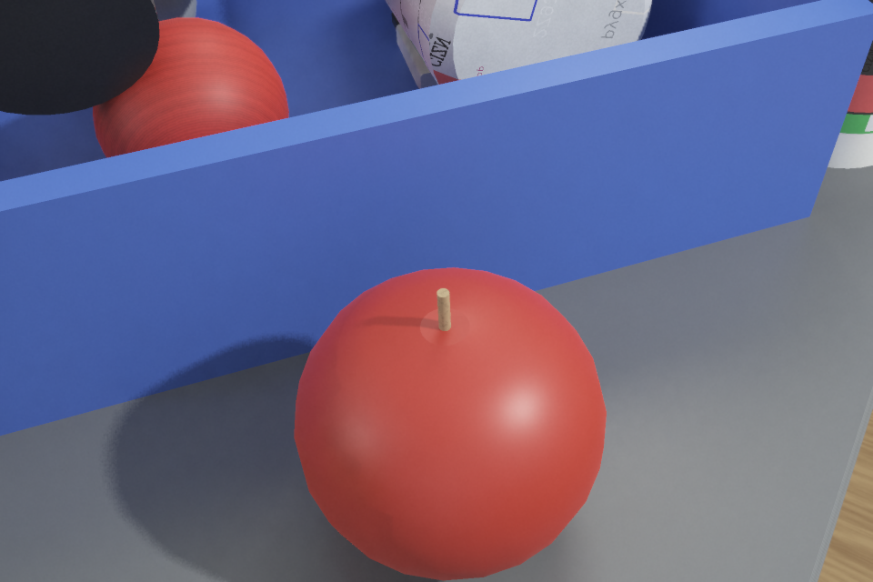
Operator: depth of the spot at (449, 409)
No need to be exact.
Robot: Approximately 7 inches
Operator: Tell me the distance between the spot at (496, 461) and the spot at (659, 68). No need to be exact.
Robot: Approximately 5 inches
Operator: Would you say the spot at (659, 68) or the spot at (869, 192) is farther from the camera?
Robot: The spot at (869, 192)
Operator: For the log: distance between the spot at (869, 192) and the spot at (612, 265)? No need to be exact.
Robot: Approximately 4 inches
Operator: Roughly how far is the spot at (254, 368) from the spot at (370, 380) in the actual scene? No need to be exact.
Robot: Approximately 4 inches
